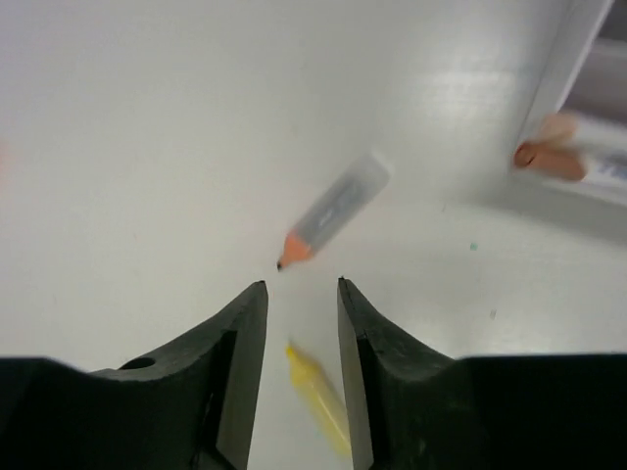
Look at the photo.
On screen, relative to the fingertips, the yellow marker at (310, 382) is lower.
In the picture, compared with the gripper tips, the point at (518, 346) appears lower.
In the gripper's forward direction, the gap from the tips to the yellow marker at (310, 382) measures 20 mm.
